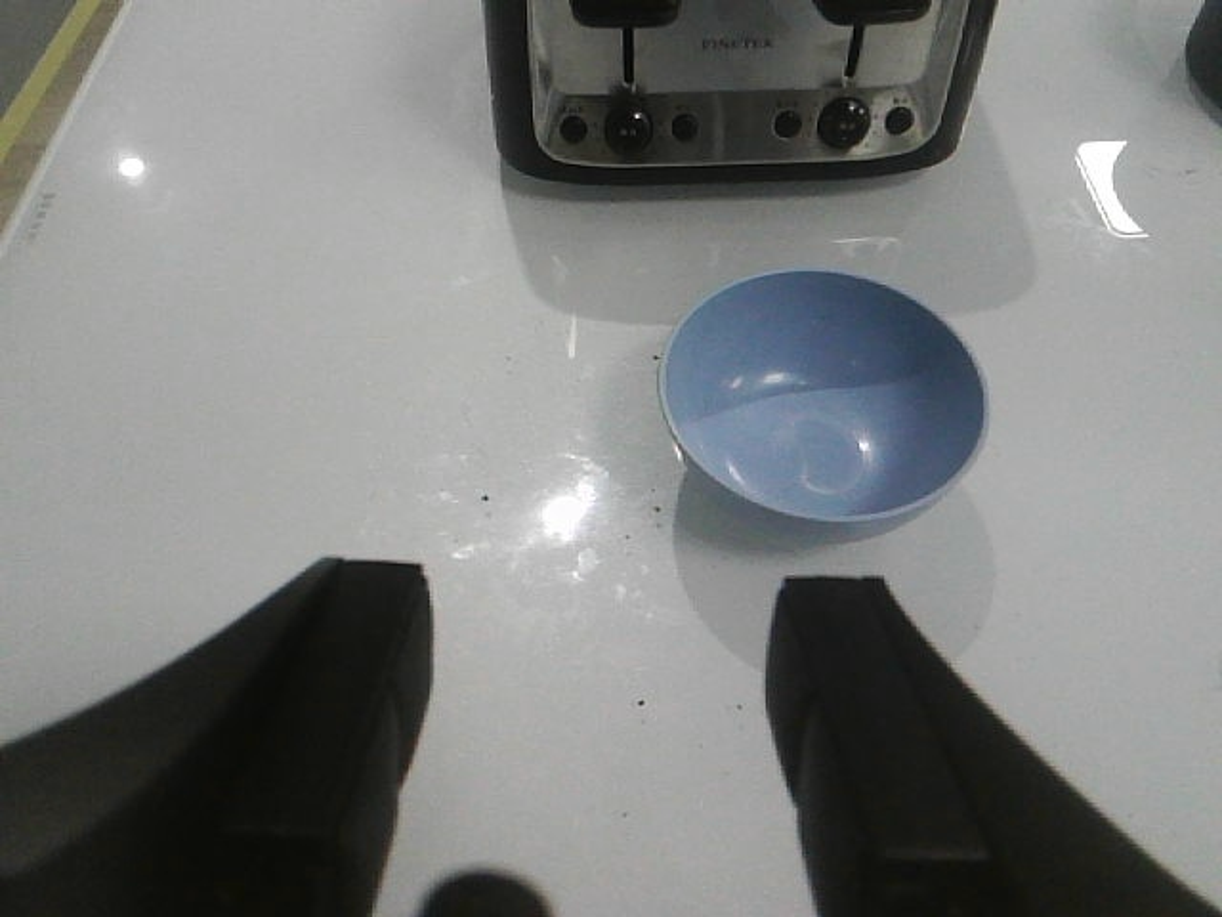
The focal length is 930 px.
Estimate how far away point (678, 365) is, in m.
0.417
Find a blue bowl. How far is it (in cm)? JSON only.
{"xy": [821, 392], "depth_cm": 45.0}
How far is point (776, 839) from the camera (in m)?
0.337
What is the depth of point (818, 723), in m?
0.091
